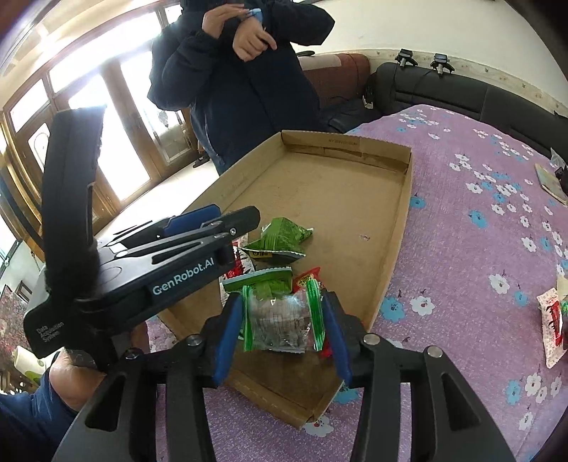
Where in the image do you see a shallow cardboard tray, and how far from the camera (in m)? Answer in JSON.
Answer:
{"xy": [337, 191], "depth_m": 0.247}

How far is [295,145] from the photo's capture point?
0.32 metres

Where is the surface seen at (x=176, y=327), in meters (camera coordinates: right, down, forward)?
(-0.079, 0.064, 0.138)

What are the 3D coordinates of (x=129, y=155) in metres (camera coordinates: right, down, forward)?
(-1.939, -1.063, 2.092)

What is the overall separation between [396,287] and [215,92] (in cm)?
52.7

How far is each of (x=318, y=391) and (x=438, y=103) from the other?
1.52 m

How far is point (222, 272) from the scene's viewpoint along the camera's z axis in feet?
0.34

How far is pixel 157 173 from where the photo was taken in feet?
8.02

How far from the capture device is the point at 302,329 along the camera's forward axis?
0.345 ft

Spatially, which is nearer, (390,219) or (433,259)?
(433,259)

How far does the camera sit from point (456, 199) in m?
0.20

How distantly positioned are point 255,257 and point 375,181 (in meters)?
0.18

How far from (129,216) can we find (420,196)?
2730mm

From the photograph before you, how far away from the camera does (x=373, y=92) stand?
1.20m

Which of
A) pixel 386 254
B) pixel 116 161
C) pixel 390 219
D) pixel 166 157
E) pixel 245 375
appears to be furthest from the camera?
pixel 166 157

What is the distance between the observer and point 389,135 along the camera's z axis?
335mm

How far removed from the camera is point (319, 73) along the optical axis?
1067mm

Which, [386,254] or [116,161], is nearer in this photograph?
[386,254]
